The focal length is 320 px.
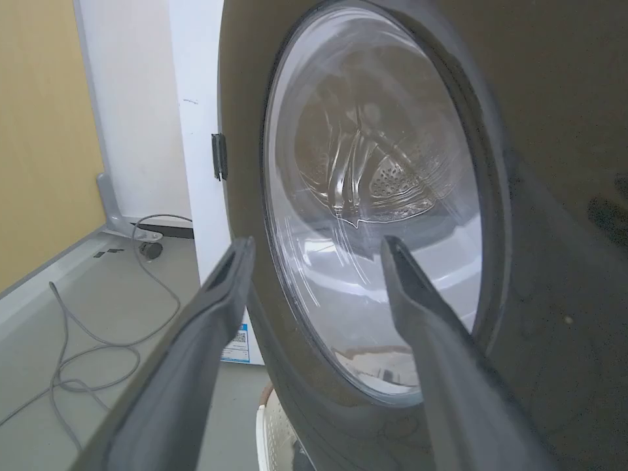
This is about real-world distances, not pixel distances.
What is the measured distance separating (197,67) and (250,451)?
0.607 m

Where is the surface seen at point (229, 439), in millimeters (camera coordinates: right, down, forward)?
(-150, 361, 573)

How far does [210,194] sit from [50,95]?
68.7 cm

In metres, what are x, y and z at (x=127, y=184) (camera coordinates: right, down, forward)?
(-0.630, -0.173, 1.084)

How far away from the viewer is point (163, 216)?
3.710 feet

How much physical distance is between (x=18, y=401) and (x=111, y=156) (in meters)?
0.724

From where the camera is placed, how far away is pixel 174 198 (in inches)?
43.14

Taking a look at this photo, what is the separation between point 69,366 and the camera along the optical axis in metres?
0.691

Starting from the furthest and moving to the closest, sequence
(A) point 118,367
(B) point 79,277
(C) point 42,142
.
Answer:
(B) point 79,277, (C) point 42,142, (A) point 118,367

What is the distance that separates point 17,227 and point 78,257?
0.771 feet

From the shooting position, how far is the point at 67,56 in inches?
32.82

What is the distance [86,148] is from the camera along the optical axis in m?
0.954

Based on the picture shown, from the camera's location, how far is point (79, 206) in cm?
96.5

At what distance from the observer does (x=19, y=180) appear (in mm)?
776

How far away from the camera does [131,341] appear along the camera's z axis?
29.86 inches

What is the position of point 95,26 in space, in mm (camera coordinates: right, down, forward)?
(-602, -576, 851)

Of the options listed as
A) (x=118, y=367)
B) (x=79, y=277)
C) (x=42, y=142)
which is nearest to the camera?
(x=118, y=367)

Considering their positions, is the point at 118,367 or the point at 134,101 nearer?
the point at 118,367

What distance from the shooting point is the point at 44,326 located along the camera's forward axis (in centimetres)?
79.2

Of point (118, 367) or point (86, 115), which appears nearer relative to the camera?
point (118, 367)

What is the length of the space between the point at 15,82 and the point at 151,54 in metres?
0.325

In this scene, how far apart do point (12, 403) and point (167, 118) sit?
30.64 inches

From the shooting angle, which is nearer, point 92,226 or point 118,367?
point 118,367
